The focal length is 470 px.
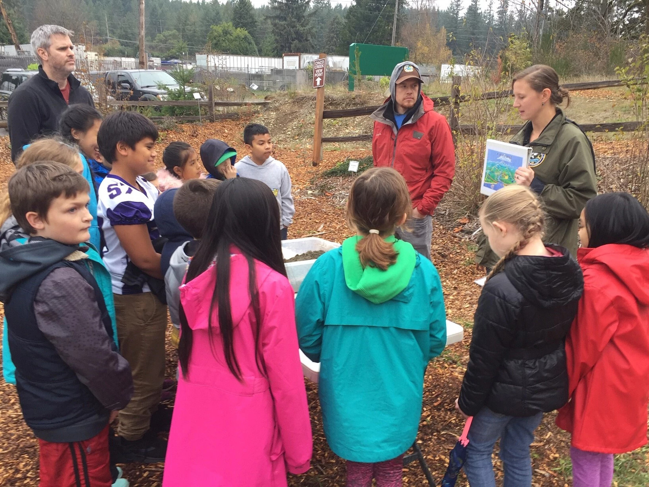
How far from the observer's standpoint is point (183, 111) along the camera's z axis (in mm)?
15508

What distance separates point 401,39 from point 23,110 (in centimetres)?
4007

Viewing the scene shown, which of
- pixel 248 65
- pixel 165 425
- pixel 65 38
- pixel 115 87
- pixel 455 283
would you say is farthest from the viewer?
pixel 248 65

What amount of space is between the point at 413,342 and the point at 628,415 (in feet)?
3.17

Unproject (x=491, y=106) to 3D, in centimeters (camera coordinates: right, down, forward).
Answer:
(233, -192, 655)

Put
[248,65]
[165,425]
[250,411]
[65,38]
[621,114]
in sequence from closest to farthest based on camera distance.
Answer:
[250,411], [165,425], [65,38], [621,114], [248,65]

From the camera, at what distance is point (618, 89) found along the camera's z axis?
503 inches

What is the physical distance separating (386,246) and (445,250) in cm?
433

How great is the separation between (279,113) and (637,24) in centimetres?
1271

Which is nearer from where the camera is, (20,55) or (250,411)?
(250,411)

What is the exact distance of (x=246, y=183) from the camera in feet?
5.16

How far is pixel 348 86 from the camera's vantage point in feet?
60.5

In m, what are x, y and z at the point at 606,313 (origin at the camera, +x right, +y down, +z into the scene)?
(1.11, 0.27, 1.85)

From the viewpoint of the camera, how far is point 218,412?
64.3 inches

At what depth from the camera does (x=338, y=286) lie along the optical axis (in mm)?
1832

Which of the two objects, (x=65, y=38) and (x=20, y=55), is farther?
(x=20, y=55)

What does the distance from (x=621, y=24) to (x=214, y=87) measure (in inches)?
580

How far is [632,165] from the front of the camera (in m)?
5.09

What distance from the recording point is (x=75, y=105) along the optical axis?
2.84 meters

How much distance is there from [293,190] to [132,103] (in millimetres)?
7543

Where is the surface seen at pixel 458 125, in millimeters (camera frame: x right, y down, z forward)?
(1980, -1741, 6902)

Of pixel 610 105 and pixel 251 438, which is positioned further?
pixel 610 105

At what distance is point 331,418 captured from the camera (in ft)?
6.30
